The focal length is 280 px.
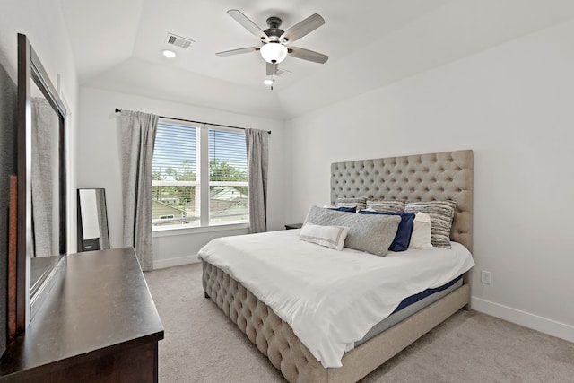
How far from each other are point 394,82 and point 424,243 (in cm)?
214

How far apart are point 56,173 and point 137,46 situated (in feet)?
7.53

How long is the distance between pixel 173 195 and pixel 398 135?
3.45m

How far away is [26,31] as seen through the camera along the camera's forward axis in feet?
3.81

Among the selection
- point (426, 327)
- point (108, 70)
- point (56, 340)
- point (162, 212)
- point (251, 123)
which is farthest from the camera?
point (251, 123)

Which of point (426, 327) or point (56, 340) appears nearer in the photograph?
point (56, 340)

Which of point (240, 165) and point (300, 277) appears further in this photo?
point (240, 165)

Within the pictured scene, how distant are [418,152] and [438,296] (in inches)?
67.0

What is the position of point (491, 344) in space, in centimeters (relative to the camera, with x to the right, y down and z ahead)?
(165, 124, 226)

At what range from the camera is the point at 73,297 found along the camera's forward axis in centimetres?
119

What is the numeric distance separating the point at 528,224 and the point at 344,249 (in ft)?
5.60

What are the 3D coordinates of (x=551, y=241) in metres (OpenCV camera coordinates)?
(2.32, 0.44, 2.45)

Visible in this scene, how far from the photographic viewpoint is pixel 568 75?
235 centimetres

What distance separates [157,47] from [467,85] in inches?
137

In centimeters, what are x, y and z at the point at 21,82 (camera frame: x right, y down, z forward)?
(-85, -35, 90)

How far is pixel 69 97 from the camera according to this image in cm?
260

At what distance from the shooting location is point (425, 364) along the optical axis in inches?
78.6

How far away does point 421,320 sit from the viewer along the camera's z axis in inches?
86.9

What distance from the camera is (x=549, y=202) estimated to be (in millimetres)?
2447

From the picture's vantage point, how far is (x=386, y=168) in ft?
12.0

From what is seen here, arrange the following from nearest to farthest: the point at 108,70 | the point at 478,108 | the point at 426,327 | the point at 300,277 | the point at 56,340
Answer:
1. the point at 56,340
2. the point at 300,277
3. the point at 426,327
4. the point at 478,108
5. the point at 108,70

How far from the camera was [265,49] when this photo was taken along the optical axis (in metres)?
2.52

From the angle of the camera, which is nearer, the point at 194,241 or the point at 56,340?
the point at 56,340
